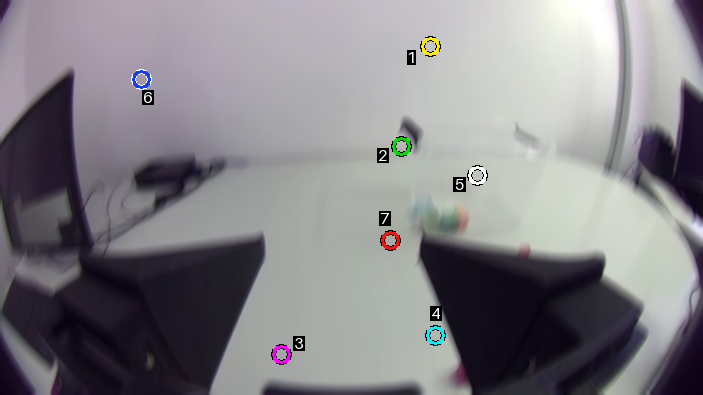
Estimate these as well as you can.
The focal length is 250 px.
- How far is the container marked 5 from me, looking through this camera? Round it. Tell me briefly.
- Close to 36 cm.
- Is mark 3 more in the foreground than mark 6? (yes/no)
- yes
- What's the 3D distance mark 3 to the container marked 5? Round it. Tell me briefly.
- Somewhere around 38 cm.
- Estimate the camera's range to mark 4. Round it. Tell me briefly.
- That's 25 cm.
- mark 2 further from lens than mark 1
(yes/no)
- yes
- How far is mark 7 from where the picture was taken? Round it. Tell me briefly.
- Approximately 43 cm.
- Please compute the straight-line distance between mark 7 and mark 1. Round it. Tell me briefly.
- Approximately 59 cm.
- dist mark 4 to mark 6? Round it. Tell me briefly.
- My estimate is 111 cm.
